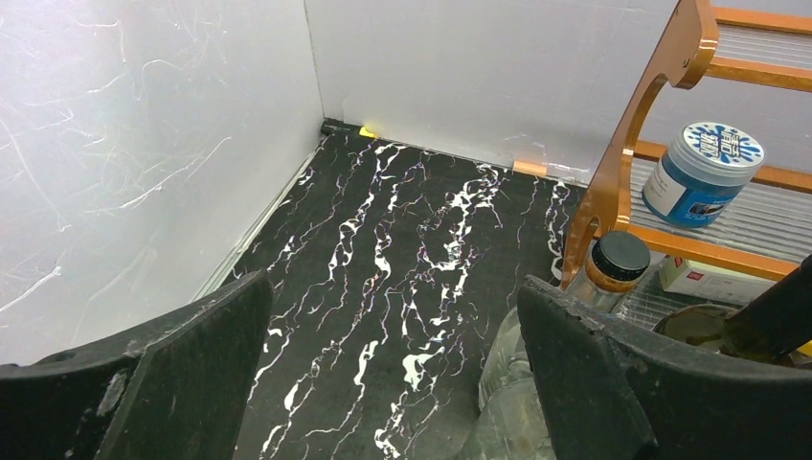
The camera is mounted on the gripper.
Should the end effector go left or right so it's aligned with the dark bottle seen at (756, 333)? right
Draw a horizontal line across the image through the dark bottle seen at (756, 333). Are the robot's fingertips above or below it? above
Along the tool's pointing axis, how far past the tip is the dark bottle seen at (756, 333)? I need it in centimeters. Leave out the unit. 1.5
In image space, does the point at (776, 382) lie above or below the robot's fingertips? below
